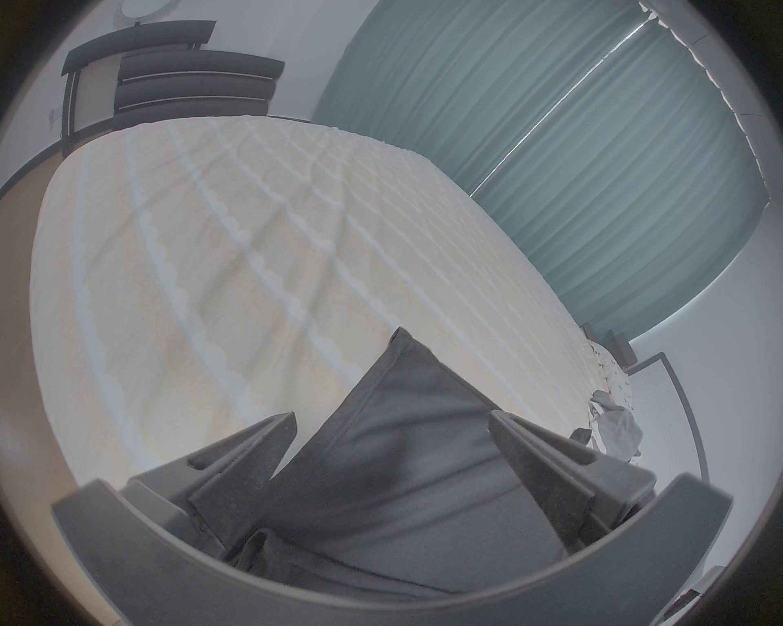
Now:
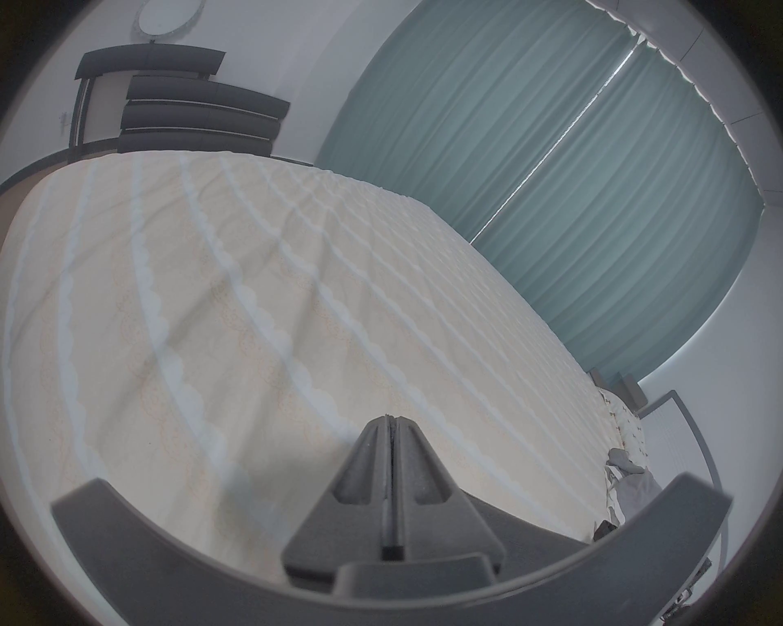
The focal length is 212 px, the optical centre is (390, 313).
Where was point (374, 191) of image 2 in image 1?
[378, 145]
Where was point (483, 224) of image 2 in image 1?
[484, 178]
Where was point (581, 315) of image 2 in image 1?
[577, 270]
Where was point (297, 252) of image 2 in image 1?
[326, 194]
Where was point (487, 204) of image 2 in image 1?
[488, 158]
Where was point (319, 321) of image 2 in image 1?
[350, 239]
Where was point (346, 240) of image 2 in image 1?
[360, 187]
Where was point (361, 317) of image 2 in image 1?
[378, 239]
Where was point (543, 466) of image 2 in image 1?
[524, 372]
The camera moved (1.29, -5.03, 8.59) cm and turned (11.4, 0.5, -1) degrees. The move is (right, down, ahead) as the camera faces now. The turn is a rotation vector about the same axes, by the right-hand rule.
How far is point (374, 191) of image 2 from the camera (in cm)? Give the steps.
In image 1: (378, 145)
Lens distortion: too large to triangulate
Depth ≈ 66.5 cm
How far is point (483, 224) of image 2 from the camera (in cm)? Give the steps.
In image 1: (484, 178)
Lens distortion: too large to triangulate
Depth ≈ 127.0 cm
